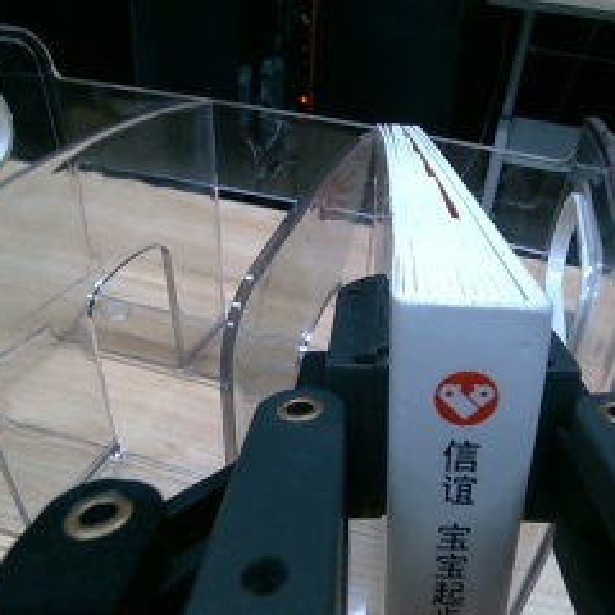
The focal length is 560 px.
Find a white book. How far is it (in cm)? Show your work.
Pixel: (470, 301)
Edge pixels: (390, 370), (544, 368)
Span in the image = √((544 - 390)² + (370 - 368)²) = 154 px
Actual span ≈ 1.9 cm
Distance from the camera = focal length · actual span / span in the image = 560 · 1.9 / 154 = 6.9 cm
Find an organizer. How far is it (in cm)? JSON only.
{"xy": [78, 326], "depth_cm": 19.3}
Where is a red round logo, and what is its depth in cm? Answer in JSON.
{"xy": [465, 395], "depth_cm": 6.9}
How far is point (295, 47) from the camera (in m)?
1.676
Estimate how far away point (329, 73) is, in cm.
149.4
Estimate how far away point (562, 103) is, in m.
1.600
